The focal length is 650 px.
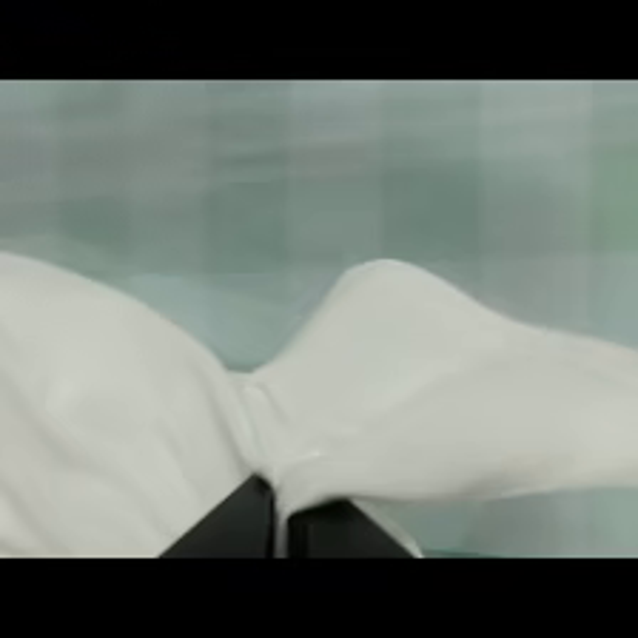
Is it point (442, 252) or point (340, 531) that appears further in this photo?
point (442, 252)

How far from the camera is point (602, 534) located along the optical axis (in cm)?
25.5

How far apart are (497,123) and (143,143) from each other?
0.164m

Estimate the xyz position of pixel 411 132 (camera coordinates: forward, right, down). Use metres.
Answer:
(0.277, 0.057, -0.094)

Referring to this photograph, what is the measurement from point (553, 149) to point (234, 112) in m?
0.140

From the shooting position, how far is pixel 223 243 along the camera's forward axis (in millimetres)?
303

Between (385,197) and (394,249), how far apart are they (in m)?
0.022

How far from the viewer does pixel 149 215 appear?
0.317 metres

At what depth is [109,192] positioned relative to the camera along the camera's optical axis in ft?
1.068

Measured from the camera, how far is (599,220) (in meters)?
0.248

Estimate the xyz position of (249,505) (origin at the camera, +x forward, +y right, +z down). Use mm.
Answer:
(159, -7, 37)

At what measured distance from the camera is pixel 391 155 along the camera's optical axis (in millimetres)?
278

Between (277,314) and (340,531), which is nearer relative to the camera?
(340,531)

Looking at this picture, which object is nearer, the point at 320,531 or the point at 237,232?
the point at 320,531

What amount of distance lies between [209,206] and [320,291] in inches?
2.71

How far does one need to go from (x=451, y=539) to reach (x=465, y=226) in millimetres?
130

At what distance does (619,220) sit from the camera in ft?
0.806

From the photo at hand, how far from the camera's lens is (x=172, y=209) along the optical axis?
0.312 meters

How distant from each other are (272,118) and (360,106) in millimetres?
41

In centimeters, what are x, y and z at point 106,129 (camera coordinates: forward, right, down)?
(32.7, -8.5, -11.3)

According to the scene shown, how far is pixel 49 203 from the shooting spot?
13.34 inches
